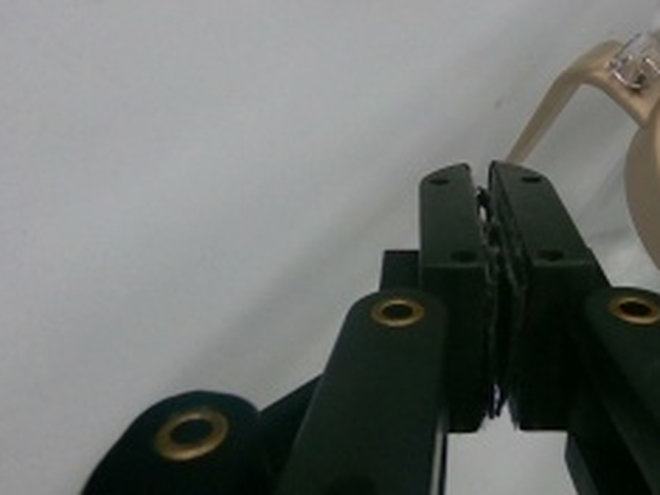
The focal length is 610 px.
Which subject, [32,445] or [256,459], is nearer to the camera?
[256,459]

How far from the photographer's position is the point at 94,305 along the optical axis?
20.6 cm

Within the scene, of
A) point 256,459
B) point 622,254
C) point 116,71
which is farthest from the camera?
point 116,71

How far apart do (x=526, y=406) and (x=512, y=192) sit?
37mm

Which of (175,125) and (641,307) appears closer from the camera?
(641,307)

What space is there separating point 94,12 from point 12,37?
3.1cm

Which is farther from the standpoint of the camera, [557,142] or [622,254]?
[557,142]

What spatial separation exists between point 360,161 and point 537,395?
0.167 metres

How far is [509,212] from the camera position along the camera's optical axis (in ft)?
0.314

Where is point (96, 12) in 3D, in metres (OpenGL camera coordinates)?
(-0.094, 0.097, -0.266)

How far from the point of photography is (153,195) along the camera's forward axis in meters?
0.226

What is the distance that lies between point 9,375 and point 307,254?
0.093 m

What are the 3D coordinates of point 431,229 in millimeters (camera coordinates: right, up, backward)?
(16, 3, -94)

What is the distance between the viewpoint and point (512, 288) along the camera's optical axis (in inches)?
3.33

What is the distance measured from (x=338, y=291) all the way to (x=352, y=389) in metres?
0.148

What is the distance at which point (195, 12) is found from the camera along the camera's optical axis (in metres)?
0.269

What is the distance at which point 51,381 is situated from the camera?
19.4 cm

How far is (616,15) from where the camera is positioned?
0.968ft

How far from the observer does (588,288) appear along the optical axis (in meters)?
0.078

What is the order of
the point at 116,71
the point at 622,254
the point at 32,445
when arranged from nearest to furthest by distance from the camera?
the point at 32,445 < the point at 622,254 < the point at 116,71

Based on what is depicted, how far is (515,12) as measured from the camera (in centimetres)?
28.9

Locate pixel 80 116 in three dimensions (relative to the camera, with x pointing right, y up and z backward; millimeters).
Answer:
(-90, 48, -240)

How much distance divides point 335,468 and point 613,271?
20.0 centimetres
